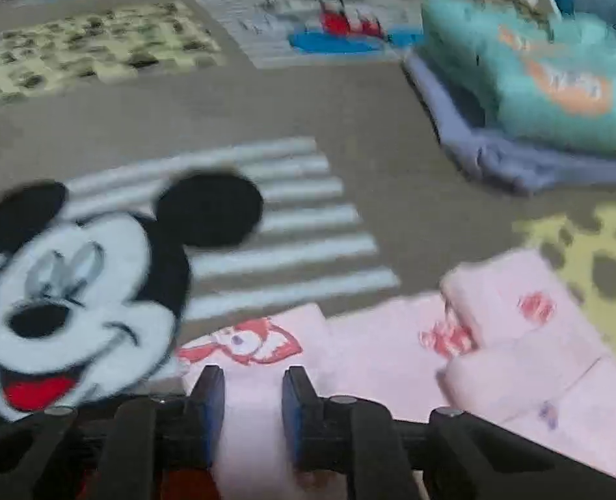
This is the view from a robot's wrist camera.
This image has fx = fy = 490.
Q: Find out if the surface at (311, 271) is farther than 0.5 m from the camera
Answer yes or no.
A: No
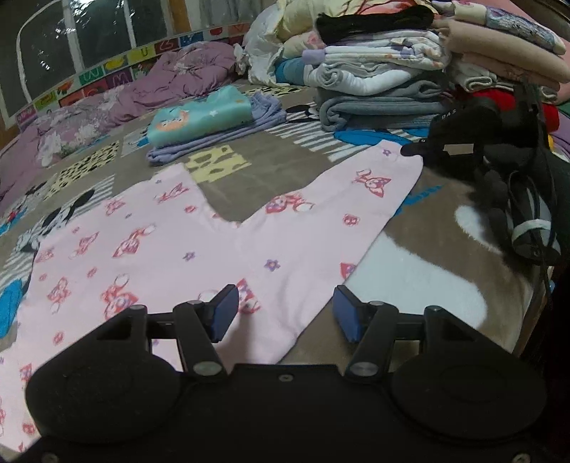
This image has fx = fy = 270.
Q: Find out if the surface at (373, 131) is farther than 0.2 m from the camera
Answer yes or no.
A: Yes
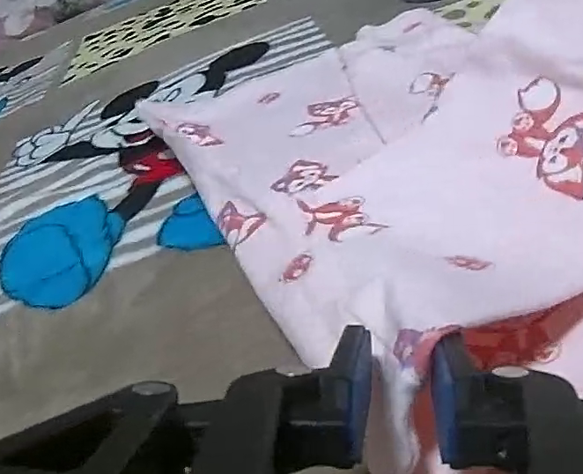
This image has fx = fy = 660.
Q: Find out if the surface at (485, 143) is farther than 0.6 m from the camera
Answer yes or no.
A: No
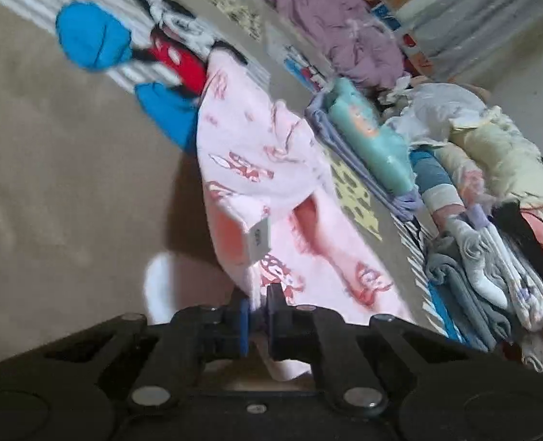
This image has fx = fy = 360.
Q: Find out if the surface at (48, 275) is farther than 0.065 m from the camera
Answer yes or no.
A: Yes
